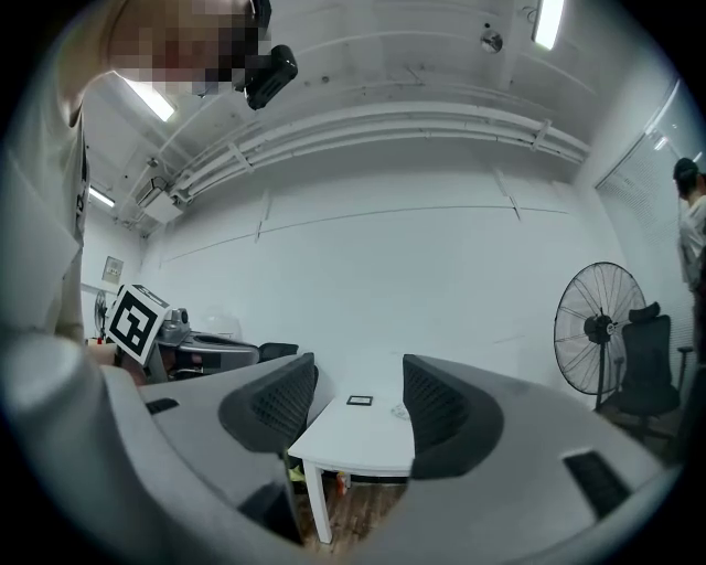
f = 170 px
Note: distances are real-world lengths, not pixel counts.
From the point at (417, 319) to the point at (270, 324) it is 3.7 feet.
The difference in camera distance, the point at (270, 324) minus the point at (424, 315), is 0.7 feet.
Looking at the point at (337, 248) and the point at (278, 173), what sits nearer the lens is the point at (337, 248).
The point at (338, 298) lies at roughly 3.9 feet from the camera.
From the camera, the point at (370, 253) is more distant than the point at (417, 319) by 0.7 feet.
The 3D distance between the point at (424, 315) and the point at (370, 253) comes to 1.9 feet.
